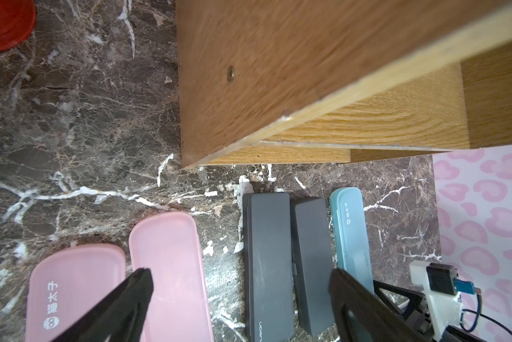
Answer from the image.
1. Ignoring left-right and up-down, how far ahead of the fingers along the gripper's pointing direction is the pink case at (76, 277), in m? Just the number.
0.056
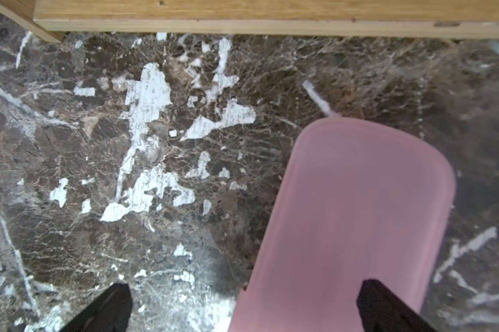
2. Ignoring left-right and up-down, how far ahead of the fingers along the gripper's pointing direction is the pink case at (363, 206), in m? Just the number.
0.043
